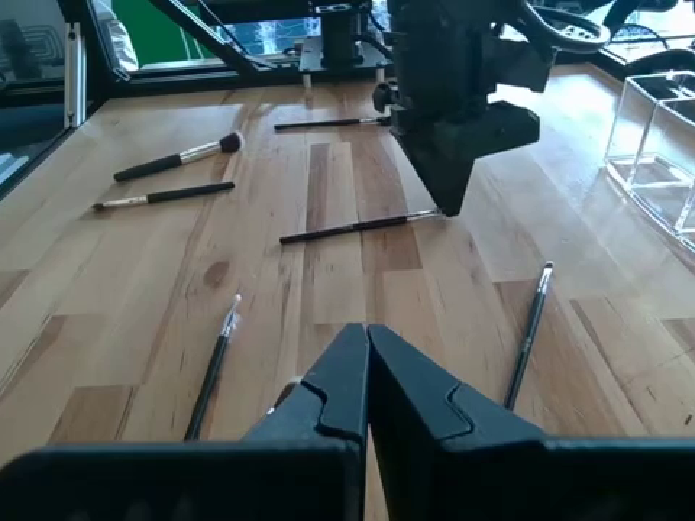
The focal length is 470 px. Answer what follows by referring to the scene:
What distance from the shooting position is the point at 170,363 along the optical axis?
0.285m

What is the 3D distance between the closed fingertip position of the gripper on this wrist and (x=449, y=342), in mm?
192

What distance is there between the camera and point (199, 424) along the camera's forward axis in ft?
0.819

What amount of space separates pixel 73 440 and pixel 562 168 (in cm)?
44.7

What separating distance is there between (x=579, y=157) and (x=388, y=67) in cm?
32.9

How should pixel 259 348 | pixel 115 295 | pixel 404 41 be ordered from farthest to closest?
pixel 115 295 → pixel 404 41 → pixel 259 348

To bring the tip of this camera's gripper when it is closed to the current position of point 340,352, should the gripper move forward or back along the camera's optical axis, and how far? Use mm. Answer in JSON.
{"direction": "back", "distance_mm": 22}

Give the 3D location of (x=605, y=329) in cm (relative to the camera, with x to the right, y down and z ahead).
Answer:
(15.7, 4.2, 29.3)

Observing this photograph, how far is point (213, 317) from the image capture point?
31.5 cm

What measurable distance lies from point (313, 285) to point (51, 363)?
0.579ft

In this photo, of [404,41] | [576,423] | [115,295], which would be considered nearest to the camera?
[576,423]

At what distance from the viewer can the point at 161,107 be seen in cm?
65.4

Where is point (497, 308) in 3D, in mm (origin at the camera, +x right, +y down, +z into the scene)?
(97, 31, 310)

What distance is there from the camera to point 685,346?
0.279m

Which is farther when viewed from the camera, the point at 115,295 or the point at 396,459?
the point at 115,295

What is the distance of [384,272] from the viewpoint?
345 mm

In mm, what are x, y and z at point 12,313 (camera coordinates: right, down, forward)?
(-243, 38, 328)

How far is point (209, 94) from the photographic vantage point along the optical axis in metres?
0.681

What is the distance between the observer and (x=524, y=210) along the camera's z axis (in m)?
0.400

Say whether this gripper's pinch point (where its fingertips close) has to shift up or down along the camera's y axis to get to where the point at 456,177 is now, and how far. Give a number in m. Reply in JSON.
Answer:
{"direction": "up", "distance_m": 0.082}

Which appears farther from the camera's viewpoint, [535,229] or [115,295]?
[535,229]

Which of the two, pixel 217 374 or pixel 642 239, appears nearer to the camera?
pixel 217 374

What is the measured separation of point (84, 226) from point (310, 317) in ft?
0.813

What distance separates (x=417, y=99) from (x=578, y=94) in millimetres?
375

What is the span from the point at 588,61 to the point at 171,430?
2.433ft

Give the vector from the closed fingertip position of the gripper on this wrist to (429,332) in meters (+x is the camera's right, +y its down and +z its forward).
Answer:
(0.045, 0.026, 0.188)

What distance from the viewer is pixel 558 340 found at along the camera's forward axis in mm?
287
